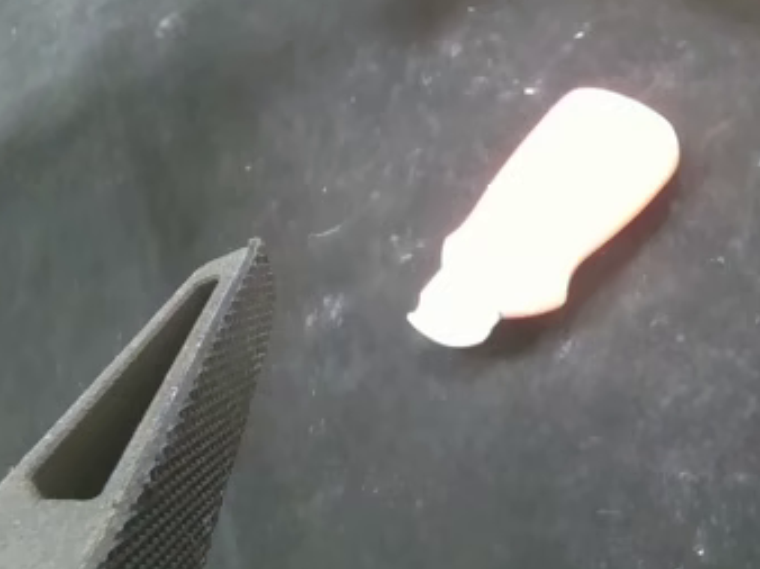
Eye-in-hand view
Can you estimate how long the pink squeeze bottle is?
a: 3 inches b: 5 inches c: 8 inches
b
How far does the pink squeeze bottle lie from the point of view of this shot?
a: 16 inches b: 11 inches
b
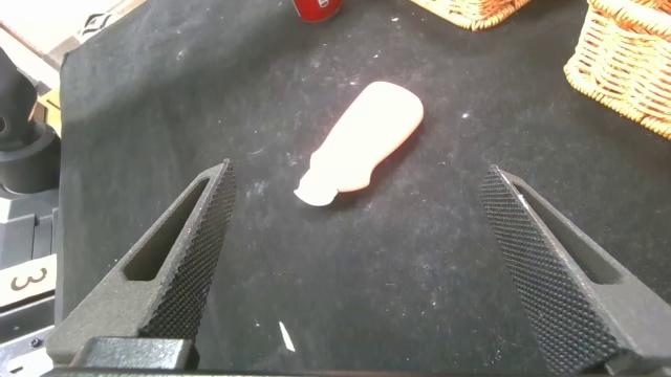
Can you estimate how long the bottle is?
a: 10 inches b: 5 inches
b
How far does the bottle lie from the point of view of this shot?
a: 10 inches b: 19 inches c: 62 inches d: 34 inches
a
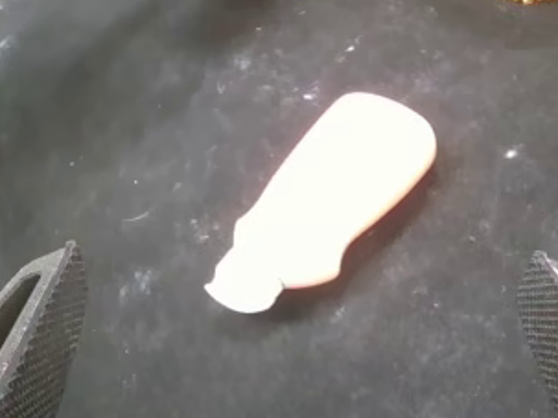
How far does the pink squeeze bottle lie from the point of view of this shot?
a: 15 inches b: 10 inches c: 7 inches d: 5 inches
b
